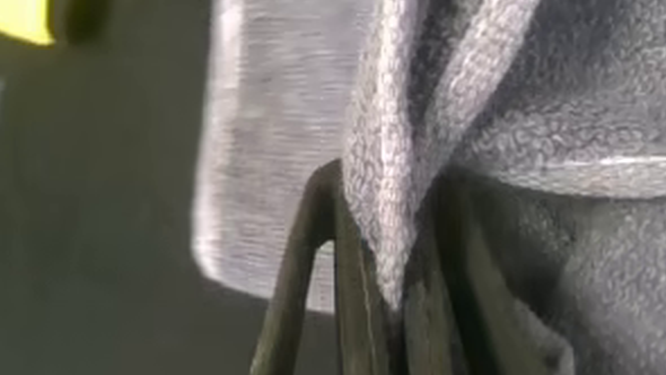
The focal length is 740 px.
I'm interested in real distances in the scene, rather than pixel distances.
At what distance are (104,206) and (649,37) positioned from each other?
0.169 m

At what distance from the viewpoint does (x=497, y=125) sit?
0.142 meters

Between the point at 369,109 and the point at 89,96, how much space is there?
0.442 ft

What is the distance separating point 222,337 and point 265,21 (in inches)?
4.26

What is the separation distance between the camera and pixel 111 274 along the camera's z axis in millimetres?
243

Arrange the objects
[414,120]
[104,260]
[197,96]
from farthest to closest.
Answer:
[104,260] > [197,96] > [414,120]

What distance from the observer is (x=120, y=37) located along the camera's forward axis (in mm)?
221

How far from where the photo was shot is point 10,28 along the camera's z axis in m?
0.222

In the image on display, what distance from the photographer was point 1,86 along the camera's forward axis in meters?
0.239

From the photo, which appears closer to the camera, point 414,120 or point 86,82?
point 414,120

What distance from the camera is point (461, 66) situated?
12.4 cm

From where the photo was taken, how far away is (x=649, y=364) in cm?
16.1

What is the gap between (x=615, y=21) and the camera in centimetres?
14.2

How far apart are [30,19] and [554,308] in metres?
0.169

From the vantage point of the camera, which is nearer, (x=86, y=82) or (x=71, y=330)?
(x=86, y=82)

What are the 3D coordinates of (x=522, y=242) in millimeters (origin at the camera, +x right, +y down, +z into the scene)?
(42, 12, 164)

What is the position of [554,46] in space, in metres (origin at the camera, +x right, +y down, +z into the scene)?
(0.042, -0.027, 0.142)

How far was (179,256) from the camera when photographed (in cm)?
23.3

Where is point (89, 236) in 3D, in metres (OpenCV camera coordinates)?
(-0.081, 0.016, 0.242)

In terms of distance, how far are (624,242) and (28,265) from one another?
0.639 feet

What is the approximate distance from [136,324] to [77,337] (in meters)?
0.026

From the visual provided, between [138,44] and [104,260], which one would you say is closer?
[138,44]

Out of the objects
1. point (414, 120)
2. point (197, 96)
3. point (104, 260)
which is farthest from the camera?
point (104, 260)
